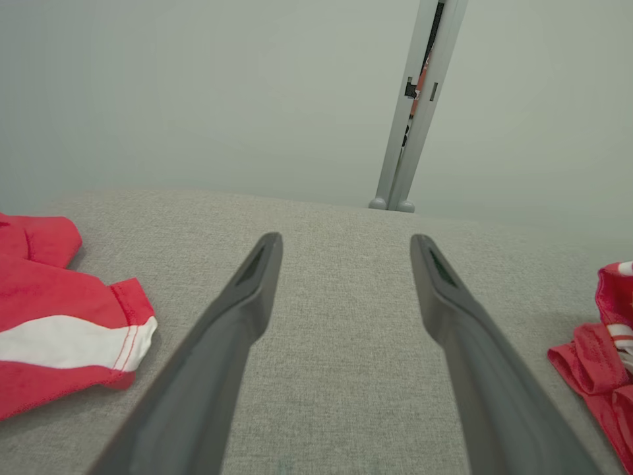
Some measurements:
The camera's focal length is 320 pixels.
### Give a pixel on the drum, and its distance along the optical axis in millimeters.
I don't see the drum anywhere in the frame.

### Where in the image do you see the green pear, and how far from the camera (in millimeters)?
I'd need a view that shows the green pear, and this one doesn't.

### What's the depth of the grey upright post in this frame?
657 millimetres

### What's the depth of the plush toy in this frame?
I can't find the plush toy in this picture.

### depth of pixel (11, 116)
639 millimetres

